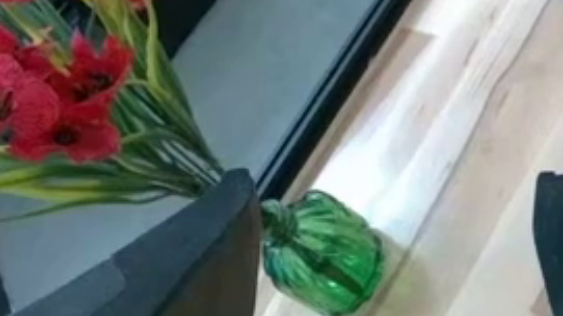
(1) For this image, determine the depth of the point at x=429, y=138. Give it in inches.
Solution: 18.3
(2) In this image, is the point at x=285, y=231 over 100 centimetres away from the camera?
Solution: Nope.
